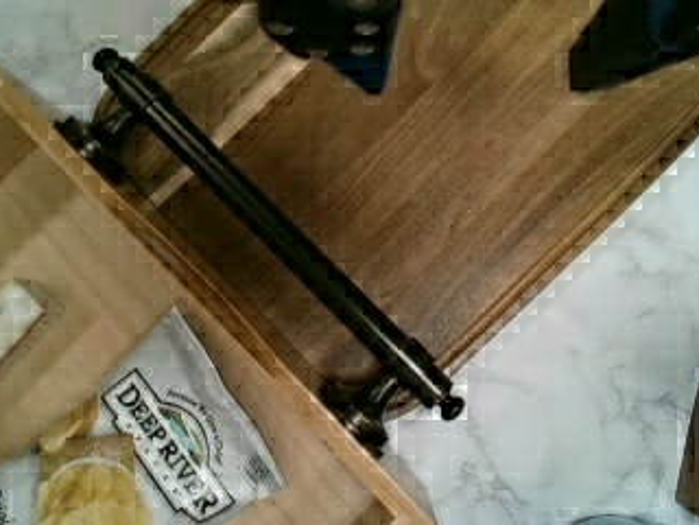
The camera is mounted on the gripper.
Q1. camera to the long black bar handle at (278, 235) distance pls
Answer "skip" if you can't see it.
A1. 390 mm

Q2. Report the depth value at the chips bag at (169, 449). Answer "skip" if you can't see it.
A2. 404 mm

